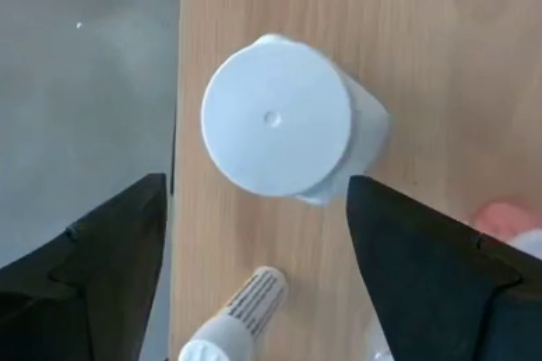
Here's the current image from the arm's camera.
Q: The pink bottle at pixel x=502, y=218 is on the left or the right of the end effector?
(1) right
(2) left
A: 1
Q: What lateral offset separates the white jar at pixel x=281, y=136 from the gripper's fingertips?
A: 0.4 centimetres right
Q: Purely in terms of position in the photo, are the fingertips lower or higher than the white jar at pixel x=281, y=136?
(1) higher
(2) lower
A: 2
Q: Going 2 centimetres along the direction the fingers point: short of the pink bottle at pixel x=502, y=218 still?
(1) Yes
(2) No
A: 1
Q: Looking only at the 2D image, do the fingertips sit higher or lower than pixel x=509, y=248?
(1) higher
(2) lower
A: 1
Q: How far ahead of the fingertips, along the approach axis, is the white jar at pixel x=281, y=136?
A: 0.6 centimetres
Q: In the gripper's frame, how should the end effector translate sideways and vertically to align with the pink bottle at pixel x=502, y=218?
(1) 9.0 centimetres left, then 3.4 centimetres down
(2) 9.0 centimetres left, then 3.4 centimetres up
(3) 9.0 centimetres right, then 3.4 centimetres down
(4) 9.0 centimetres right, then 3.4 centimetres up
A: 3
